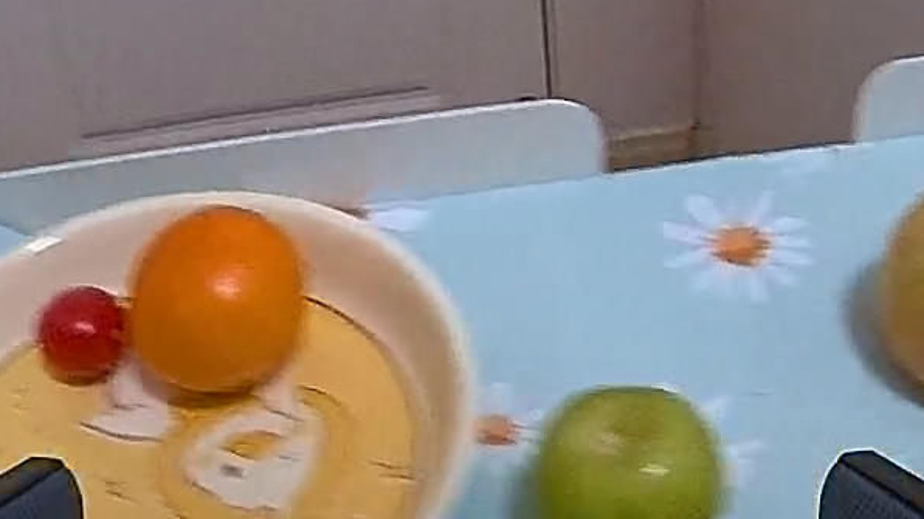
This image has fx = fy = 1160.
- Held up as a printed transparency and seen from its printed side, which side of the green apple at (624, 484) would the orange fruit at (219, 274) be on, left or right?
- left
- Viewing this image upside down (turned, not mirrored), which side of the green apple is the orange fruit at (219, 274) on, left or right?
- right
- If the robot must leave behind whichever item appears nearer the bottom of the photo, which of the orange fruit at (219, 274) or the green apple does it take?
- the orange fruit
